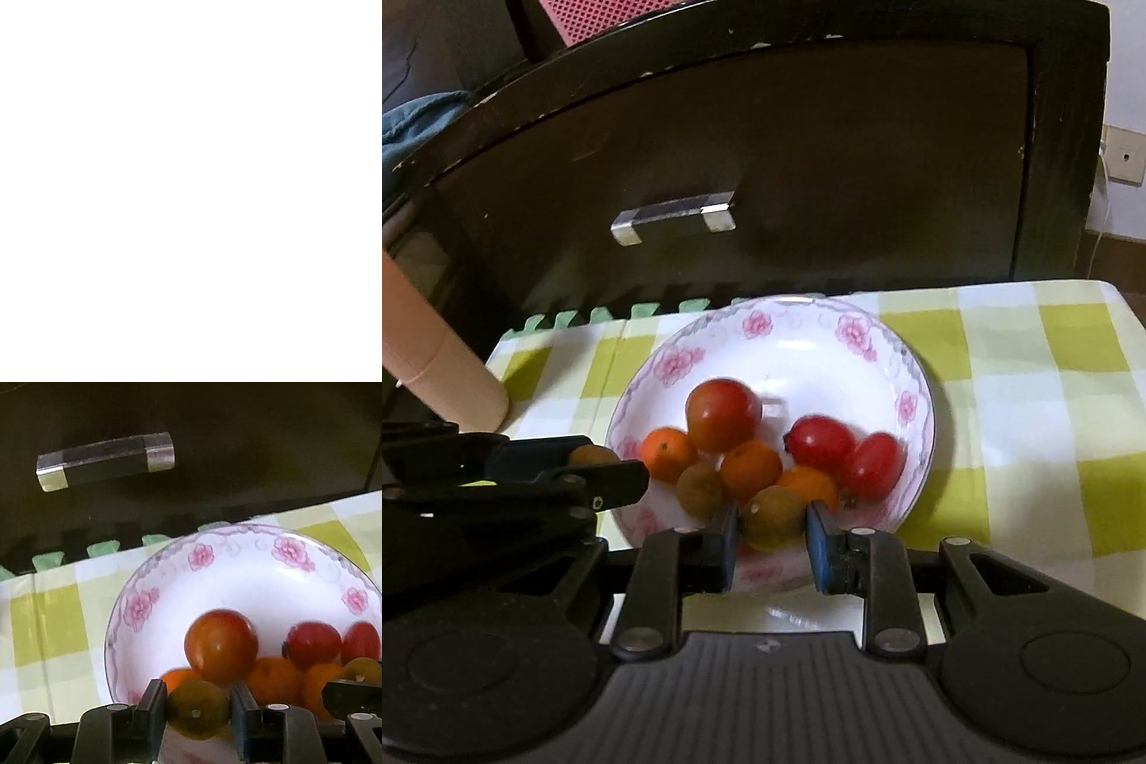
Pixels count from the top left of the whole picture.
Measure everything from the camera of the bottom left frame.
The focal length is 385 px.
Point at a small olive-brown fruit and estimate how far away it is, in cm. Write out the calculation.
Position in the image: (198, 710)
Edge pixels: (199, 679), (199, 740)
Apparent span = 740 − 679 = 61 px
Real span ≈ 2.3 cm
Distance from the camera = focal length × real span ÷ apparent span = 385 × 2.3 ÷ 61 = 14.5 cm
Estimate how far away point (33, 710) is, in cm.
22.5
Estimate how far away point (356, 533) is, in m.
0.30
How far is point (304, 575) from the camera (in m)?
0.27
